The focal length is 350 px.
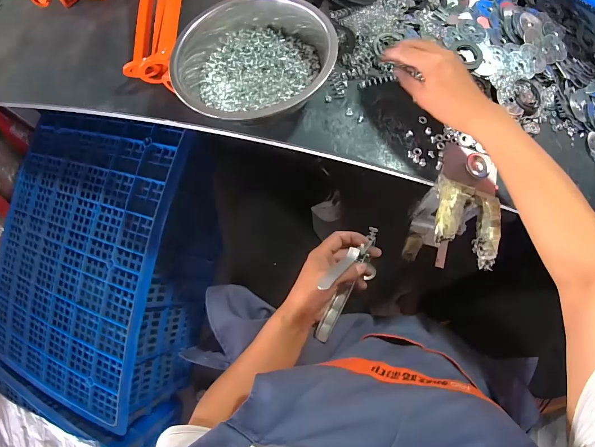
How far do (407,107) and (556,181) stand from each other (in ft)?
0.664

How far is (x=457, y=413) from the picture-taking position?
0.803 ft

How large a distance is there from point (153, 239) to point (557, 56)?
0.739m

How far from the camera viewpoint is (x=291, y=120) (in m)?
0.406

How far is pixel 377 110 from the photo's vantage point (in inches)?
15.85

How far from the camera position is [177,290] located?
2.330 feet

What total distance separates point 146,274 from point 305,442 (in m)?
0.429

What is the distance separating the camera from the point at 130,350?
543 millimetres

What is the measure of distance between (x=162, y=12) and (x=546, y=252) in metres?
0.567

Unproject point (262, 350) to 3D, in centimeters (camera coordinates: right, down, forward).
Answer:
(-4.4, 15.5, 40.6)

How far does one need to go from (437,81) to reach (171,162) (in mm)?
468

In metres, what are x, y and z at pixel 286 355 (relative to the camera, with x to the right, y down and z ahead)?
(-0.016, 0.165, 0.413)

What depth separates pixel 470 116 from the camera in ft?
0.984

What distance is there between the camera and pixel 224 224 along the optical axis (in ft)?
1.633

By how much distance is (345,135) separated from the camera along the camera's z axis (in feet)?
1.306

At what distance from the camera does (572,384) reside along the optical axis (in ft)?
0.729

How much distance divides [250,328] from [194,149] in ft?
1.295

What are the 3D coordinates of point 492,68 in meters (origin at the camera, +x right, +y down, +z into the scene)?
(0.268, -0.222, 0.394)
